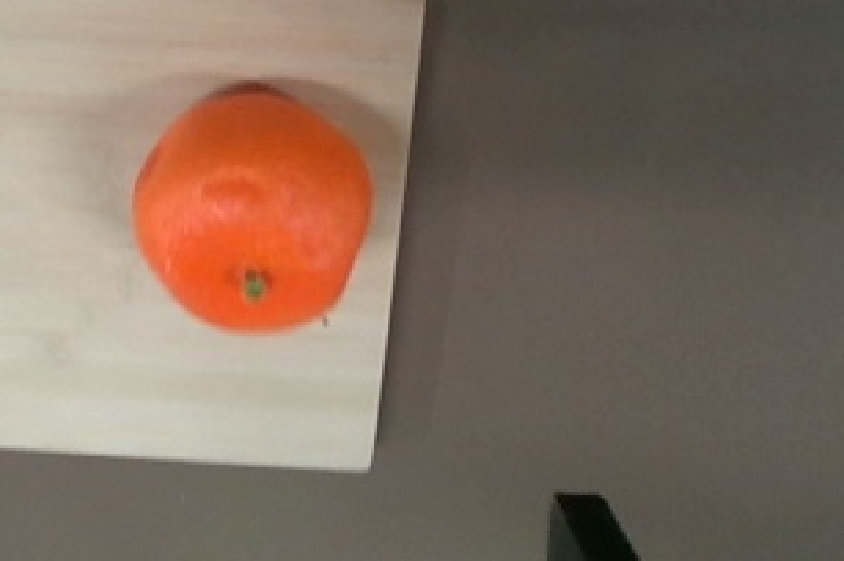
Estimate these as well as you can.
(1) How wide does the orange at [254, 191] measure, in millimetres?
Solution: about 69 mm
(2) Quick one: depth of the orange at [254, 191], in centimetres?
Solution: about 30.5 cm
